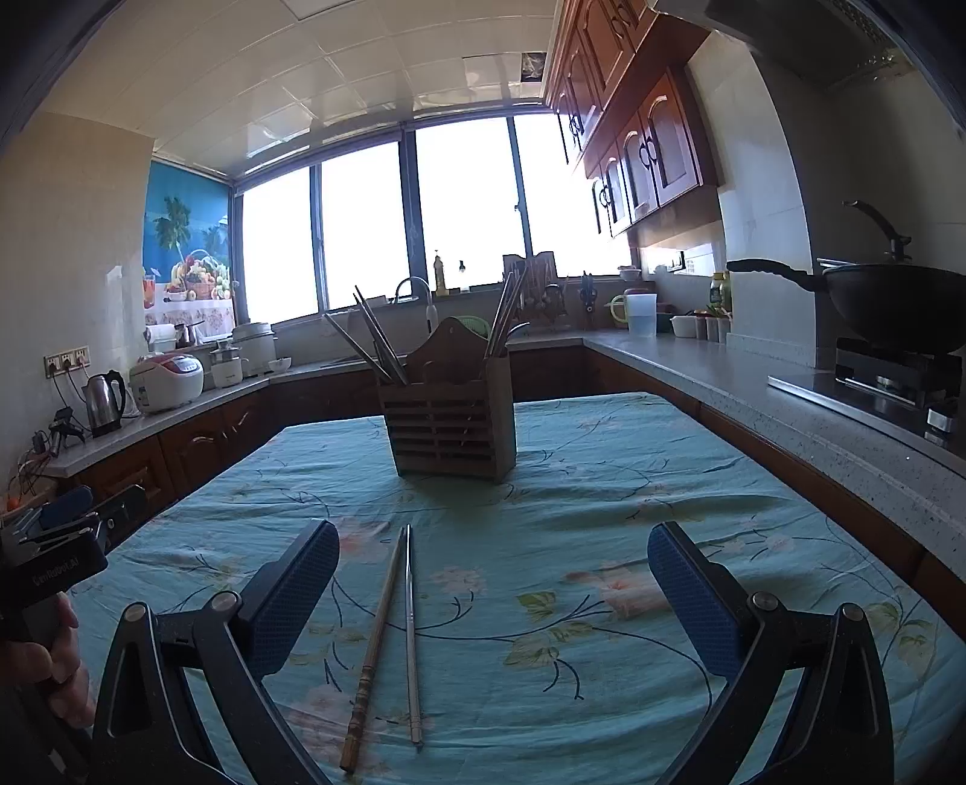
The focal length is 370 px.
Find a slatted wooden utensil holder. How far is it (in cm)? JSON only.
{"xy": [453, 423], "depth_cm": 38.3}
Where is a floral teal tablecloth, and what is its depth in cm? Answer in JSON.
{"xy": [603, 512], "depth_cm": 29.5}
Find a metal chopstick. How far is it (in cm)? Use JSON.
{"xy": [410, 634], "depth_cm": 18.9}
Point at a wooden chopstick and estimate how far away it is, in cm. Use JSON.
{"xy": [373, 649], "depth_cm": 17.6}
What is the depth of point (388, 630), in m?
0.194
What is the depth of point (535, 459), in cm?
42.6
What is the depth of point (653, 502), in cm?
29.1
